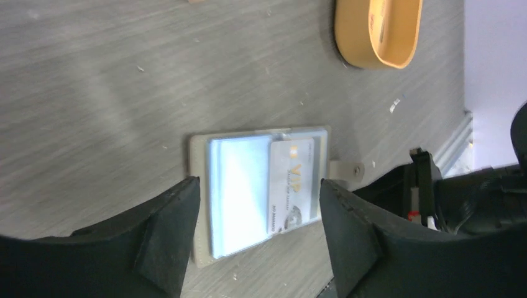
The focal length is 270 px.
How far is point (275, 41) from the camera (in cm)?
23.0
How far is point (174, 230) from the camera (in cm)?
10.5
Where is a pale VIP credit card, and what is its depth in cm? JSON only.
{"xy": [291, 152], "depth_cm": 24.4}
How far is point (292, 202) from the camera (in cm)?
25.4
